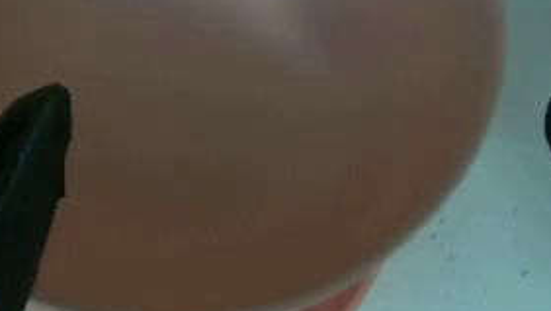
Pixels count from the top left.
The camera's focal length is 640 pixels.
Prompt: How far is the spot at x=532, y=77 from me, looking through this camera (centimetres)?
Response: 22.8

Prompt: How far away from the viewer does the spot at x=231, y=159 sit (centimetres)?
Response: 21.4

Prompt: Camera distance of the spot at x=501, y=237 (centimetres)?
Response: 20.2

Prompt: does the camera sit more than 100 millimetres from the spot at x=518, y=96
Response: yep

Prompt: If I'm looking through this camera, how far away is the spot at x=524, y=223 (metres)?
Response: 0.203

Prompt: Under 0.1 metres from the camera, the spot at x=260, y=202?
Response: nope

